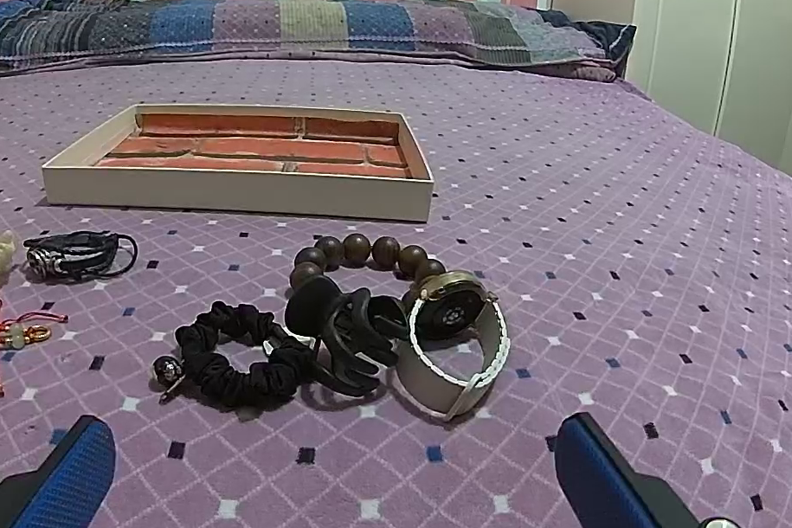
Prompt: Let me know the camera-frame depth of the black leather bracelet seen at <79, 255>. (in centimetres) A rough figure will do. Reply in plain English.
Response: 31cm or so.

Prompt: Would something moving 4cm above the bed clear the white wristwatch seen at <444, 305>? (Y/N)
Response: Y

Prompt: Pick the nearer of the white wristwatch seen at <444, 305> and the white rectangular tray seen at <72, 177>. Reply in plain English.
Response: Closer: the white wristwatch

